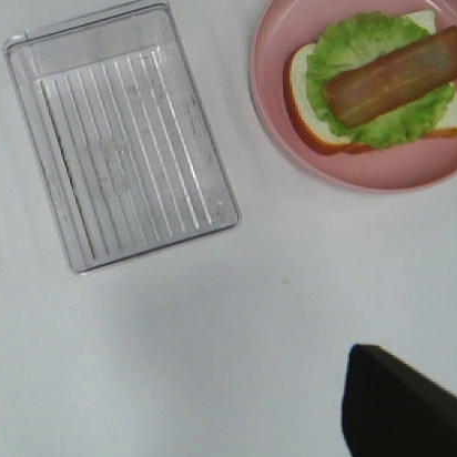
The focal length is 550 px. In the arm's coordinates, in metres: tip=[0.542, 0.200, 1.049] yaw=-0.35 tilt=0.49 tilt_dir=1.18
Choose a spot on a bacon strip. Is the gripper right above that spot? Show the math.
Bacon strip: pixel (404, 74)
Going straight down, the gripper lands at: (146, 330)
Offset right in the image: about 0.202 m
Offset up in the image: about 0.206 m
Image right, in the arm's axes = (cos(yaw), sin(yaw)) = (cos(-0.35), sin(-0.35)) = (0.939, -0.343)
Image up, in the arm's axes = (-sin(yaw), cos(yaw)) = (0.343, 0.939)
Move = offset right * image right + offset up * image up = 0.202 * (0.939, -0.343) + 0.206 * (0.343, 0.939) = (0.260, 0.124) m
Goal = tip + move = (0.542, 0.200) + (0.260, 0.124) = (0.802, 0.324) m
Distance to move = sqrt(0.260^2 + 0.124^2) = 0.288 m
Lined up (within 0.02 m)? 0.288 >= 0.02, so no
